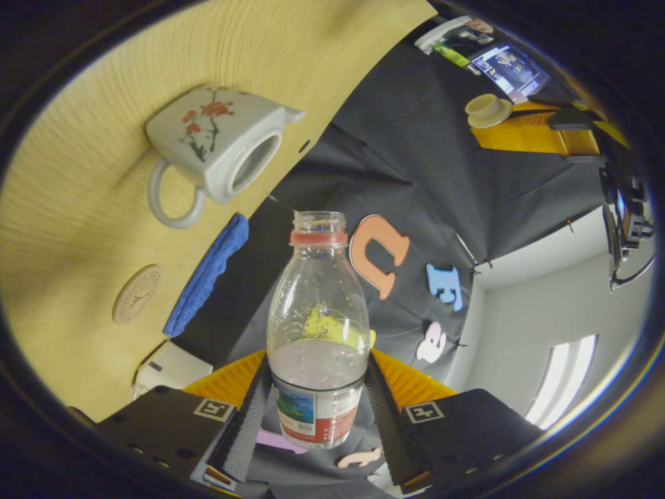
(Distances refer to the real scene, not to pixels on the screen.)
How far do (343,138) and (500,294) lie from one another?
231.0 cm

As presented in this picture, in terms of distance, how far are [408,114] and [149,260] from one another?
98.6 centimetres

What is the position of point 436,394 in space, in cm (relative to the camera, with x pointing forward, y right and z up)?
(7.0, 4.7, -7.2)

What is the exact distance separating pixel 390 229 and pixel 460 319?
82.4 cm

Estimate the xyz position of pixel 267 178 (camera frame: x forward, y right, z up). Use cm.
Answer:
(53.3, -16.7, 21.0)

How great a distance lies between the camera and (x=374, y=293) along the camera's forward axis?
86.9cm

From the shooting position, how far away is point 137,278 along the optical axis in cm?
18.3

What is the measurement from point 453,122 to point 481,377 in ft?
7.332

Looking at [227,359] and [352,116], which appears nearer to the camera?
[227,359]

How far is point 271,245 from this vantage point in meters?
0.695

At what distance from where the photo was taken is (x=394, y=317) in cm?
89.3

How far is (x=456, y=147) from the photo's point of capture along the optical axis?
0.792m

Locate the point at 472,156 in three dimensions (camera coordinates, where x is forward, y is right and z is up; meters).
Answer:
(0.816, 0.675, 0.508)

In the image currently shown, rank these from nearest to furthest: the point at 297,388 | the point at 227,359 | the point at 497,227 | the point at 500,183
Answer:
the point at 297,388, the point at 227,359, the point at 500,183, the point at 497,227

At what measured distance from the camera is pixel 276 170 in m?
0.561

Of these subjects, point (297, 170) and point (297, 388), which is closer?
point (297, 388)

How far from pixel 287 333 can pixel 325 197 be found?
2.575 feet

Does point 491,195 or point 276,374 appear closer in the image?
point 276,374

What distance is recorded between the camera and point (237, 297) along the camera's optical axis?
0.609 m

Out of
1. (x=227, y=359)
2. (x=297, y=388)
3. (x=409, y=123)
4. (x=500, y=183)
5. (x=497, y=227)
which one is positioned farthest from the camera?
(x=497, y=227)

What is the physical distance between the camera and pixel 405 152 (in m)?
0.909

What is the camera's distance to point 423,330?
967mm

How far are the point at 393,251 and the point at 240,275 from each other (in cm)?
65.4
